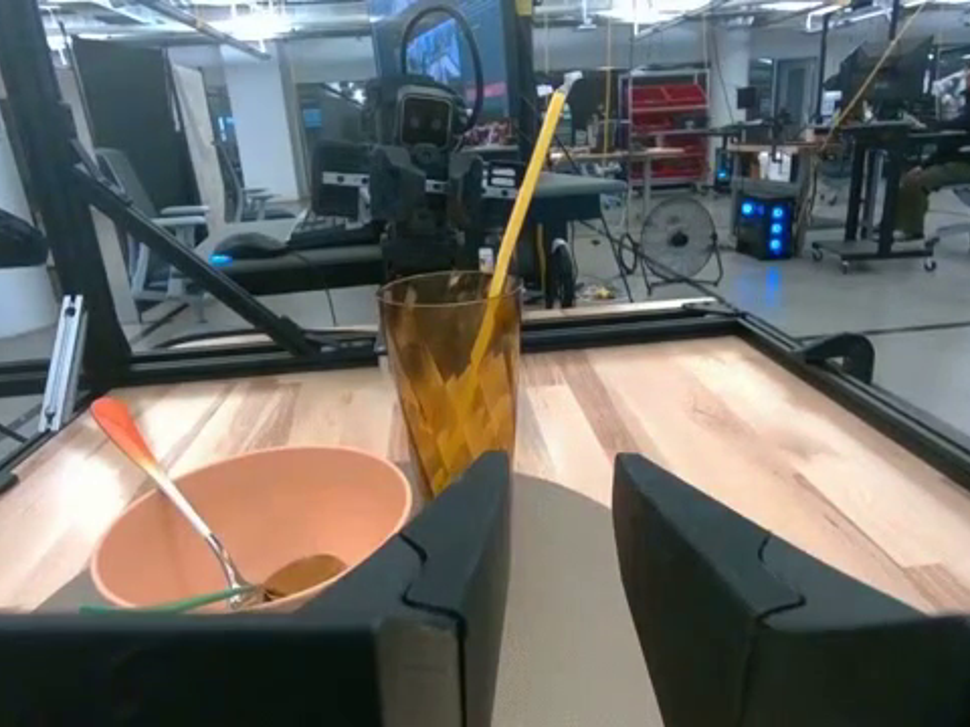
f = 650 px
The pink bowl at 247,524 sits 314 millimeters from the gripper's fingertips.
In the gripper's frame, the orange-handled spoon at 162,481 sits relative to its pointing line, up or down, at 126 millimeters down.
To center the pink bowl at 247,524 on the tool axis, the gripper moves 157 millimeters to the left and 161 millimeters down.
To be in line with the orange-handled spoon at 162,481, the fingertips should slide 193 millimeters to the left.
